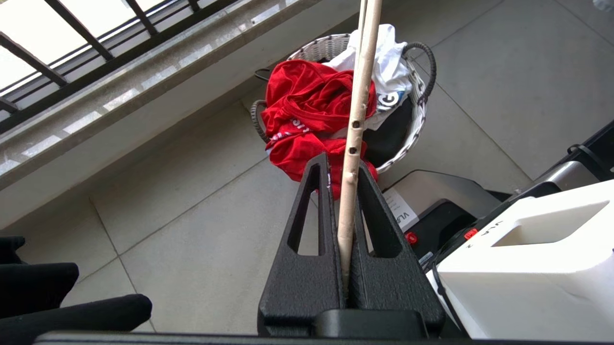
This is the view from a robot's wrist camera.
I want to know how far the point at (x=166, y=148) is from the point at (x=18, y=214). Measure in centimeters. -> It's about 45.2 cm.
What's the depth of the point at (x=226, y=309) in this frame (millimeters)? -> The point at (x=226, y=309) sits about 931 mm away.
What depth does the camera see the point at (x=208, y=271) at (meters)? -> Close to 0.962 m.
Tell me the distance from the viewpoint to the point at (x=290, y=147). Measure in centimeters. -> About 64.6 cm.
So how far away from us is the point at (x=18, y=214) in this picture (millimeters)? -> It's 938 mm away.
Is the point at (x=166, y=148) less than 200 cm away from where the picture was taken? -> Yes.
